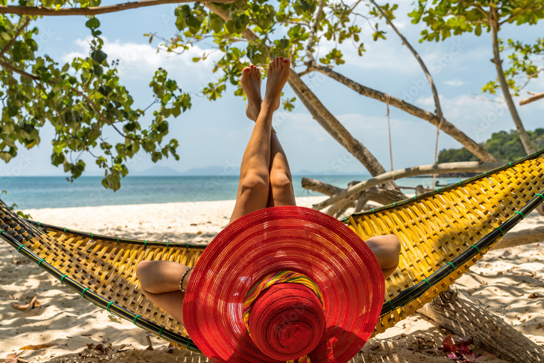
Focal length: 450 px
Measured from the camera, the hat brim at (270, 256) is 46.6 inches away.
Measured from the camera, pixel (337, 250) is 47.2 inches away.
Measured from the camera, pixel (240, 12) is 78.1 inches away.
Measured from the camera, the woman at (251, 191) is 57.5 inches away.
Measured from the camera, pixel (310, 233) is 46.8 inches away.
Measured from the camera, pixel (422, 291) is 56.2 inches away.
